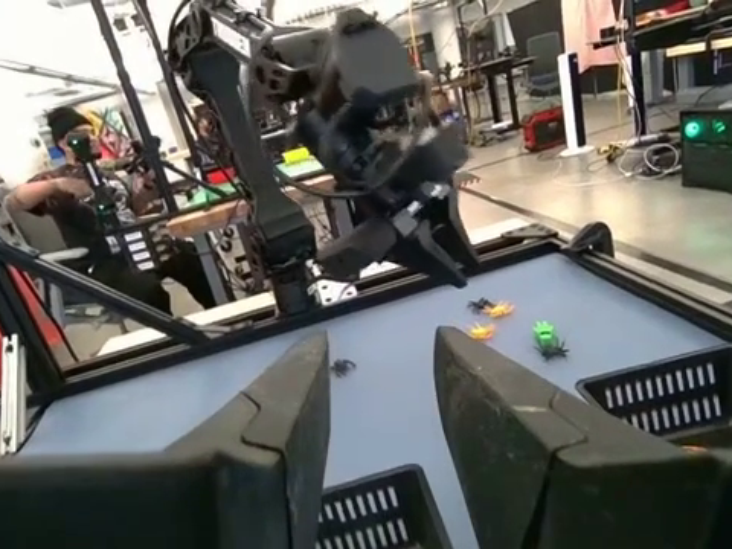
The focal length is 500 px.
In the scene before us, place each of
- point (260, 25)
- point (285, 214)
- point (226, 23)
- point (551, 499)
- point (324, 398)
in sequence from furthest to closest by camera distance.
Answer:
1. point (285, 214)
2. point (226, 23)
3. point (260, 25)
4. point (324, 398)
5. point (551, 499)

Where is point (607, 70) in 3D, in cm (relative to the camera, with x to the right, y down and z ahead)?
(229.8, -194.5, 484.3)

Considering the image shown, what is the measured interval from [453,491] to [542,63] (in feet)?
17.000

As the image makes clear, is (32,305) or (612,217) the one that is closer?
(32,305)

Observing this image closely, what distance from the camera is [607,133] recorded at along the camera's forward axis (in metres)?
4.338

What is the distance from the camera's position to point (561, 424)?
0.066m

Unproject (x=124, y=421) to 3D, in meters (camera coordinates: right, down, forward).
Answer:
(-0.279, 0.170, 0.553)

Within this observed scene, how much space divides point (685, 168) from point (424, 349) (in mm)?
3380

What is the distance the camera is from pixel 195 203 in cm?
199.4

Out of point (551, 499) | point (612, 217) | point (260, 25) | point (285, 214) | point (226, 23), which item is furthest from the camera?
point (612, 217)

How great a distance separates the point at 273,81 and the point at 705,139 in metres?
3.391

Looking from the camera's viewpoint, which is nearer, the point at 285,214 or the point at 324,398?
the point at 324,398

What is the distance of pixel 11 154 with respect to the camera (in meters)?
3.555

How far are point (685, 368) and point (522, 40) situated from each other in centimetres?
510.2

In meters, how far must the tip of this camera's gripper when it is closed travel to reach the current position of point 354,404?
0.386

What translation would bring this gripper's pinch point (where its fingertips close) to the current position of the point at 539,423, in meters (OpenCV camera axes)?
(0.020, 0.002, -0.044)

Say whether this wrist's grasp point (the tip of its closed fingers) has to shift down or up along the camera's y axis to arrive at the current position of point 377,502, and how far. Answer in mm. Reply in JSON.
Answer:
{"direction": "down", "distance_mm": 124}

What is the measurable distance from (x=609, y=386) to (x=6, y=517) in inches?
14.54

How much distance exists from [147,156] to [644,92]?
373.3 cm

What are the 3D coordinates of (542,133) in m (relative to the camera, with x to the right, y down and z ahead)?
(1.635, -1.319, 4.723)

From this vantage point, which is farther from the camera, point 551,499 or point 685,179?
point 685,179

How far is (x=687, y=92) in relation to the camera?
338.0cm

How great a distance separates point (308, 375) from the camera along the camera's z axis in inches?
3.13

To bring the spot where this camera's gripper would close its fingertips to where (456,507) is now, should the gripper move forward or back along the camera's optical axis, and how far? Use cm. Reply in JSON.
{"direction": "forward", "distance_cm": 23.1}

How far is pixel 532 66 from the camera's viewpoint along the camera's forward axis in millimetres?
4842

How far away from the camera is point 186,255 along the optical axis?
6.710 ft

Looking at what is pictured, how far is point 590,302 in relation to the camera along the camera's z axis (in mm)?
549
